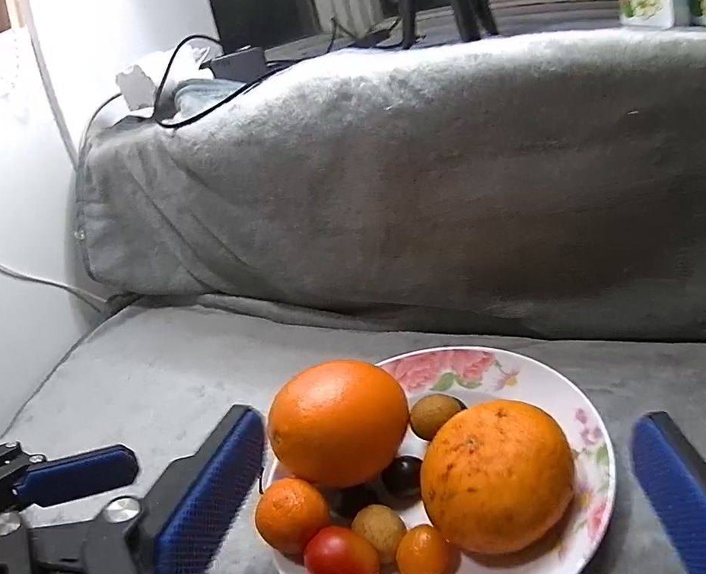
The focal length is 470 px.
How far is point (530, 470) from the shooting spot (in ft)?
0.549

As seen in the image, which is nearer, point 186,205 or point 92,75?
point 186,205

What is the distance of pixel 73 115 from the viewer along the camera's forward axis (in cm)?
49.1

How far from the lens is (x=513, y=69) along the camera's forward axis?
0.723ft

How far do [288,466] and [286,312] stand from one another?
221mm

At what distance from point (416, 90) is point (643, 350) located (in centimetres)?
21.9

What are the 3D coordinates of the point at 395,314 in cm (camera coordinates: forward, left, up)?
(36.6, -3.3, -2.2)

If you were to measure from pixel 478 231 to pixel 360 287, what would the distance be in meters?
0.110

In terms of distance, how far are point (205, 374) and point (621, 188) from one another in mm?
351

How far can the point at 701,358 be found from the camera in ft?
0.768

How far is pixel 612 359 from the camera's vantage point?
0.265 metres

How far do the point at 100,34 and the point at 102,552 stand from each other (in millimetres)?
651

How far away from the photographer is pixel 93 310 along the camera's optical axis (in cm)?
55.2

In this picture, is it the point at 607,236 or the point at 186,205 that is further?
the point at 186,205

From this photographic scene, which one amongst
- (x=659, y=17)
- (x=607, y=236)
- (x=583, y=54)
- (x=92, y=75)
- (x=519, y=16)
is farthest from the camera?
(x=519, y=16)

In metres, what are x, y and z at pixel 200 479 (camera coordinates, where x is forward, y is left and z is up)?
(0.089, 0.033, -0.039)

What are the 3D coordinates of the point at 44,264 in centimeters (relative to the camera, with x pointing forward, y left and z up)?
(49.0, 38.8, 2.5)

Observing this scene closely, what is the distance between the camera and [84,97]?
0.499 metres

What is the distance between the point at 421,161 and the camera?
0.871ft

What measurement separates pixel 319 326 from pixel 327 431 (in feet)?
0.667

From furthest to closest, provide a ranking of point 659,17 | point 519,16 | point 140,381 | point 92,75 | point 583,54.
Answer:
point 519,16
point 92,75
point 140,381
point 659,17
point 583,54

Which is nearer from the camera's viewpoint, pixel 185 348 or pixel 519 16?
pixel 185 348

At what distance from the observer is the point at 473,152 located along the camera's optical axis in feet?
0.820
